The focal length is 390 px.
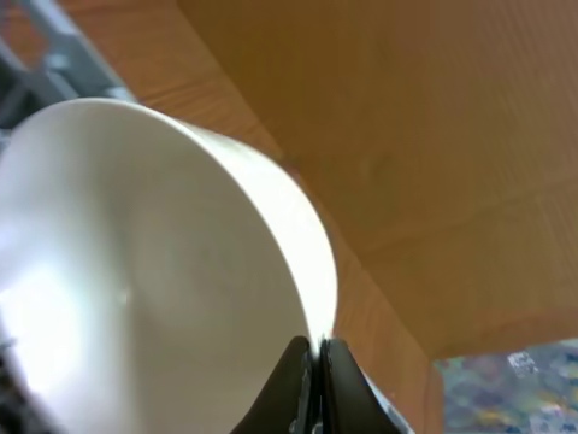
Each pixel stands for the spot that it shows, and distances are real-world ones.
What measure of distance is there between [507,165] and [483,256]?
0.117 metres

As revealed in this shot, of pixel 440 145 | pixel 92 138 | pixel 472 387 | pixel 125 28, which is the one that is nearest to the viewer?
pixel 92 138

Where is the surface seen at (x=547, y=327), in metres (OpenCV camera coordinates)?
(0.324, 0.138, 0.465)

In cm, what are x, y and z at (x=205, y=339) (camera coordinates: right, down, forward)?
(-3.1, 4.6, 15.0)

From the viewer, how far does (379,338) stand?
0.489 meters

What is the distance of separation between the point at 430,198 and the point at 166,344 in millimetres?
363

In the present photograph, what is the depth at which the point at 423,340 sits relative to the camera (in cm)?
54.9

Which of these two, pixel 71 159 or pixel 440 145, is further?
pixel 440 145

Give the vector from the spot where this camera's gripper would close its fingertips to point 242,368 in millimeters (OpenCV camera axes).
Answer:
(-23, 20, 48)

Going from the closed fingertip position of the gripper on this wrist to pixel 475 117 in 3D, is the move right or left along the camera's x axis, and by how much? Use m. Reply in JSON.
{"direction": "right", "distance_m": 0.181}

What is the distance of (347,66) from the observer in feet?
1.320

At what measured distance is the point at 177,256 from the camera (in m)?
0.151

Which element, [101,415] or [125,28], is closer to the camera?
[101,415]

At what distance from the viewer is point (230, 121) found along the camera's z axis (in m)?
0.430

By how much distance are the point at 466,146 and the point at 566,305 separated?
236mm

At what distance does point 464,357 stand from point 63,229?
552 millimetres

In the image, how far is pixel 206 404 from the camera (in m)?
0.138

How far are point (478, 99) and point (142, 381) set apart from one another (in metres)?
0.372

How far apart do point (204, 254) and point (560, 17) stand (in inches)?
14.27

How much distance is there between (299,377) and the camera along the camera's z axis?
71 mm

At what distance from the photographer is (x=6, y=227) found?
0.425ft

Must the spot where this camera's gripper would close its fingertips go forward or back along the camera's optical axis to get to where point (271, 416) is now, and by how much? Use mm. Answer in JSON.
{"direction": "back", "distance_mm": 36}

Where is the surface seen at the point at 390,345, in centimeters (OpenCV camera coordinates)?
(13.3, 16.6, 49.8)

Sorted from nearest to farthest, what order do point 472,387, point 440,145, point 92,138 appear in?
point 92,138 < point 440,145 < point 472,387

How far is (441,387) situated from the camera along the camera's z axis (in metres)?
0.561

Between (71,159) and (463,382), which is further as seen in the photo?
(463,382)

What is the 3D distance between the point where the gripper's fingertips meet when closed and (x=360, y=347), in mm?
380
